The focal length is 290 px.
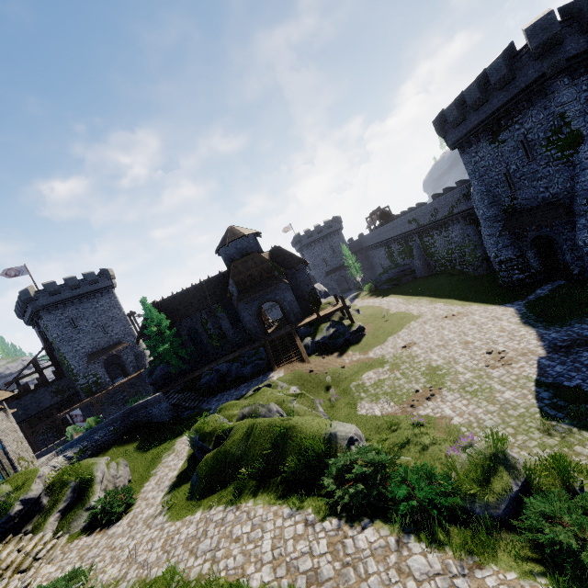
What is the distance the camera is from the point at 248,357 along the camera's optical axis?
2905cm

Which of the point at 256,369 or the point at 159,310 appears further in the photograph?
the point at 159,310

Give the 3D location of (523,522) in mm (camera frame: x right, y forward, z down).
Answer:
(4992, 6402, 4972)

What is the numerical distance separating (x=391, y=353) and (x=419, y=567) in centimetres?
1821

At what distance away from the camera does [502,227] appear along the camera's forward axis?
25656 mm

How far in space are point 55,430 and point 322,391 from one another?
4048cm

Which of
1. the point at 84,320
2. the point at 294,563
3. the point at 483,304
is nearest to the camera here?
the point at 294,563

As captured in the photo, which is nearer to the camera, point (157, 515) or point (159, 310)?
point (157, 515)

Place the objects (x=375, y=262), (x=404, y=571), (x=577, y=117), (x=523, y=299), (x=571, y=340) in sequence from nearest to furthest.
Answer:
(x=404, y=571) < (x=571, y=340) < (x=577, y=117) < (x=523, y=299) < (x=375, y=262)

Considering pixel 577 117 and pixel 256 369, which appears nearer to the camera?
pixel 577 117

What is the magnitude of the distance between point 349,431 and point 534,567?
595cm

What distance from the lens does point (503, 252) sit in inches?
1051

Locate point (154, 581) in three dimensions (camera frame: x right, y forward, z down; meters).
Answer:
(-4.04, 8.52, 8.32)

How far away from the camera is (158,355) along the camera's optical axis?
3500cm

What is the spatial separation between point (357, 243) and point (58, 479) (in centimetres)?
6648

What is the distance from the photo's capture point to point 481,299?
27.0 metres

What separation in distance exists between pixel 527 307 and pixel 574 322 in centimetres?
439

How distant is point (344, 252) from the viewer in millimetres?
61156

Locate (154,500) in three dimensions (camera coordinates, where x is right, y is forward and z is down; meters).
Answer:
(-6.36, 13.43, 9.42)

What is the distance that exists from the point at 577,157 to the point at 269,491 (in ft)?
85.2

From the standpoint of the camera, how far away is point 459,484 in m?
8.11

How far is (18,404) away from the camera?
37.8 meters

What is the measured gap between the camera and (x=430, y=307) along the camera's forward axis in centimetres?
3077
